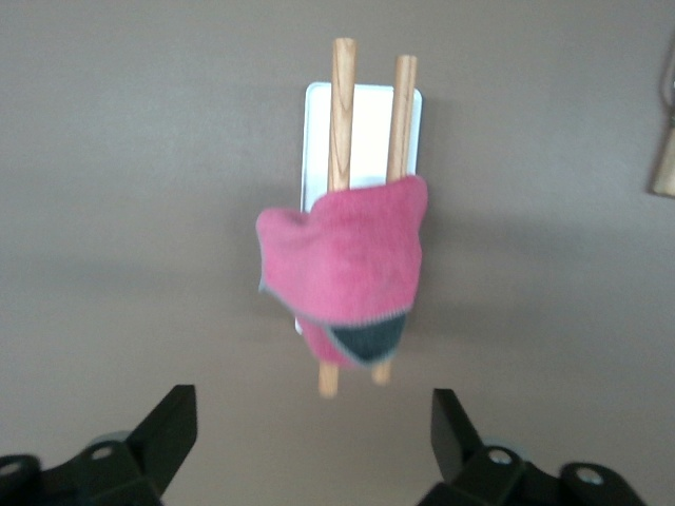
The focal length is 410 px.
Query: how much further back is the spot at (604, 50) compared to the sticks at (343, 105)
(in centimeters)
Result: 11.4 cm
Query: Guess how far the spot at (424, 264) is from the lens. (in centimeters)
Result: 40.8 cm
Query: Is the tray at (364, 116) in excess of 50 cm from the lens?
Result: No
